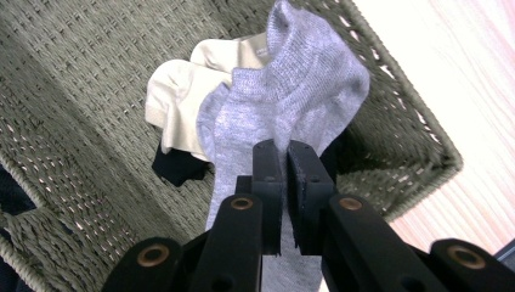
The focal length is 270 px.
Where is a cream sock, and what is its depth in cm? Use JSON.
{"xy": [182, 82], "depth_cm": 25.0}
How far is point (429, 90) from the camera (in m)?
0.282
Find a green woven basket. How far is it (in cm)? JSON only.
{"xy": [84, 49], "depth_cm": 26.2}
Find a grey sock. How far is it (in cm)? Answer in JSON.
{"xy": [294, 100], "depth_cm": 11.4}
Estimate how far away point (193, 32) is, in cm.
26.4
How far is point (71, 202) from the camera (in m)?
0.231
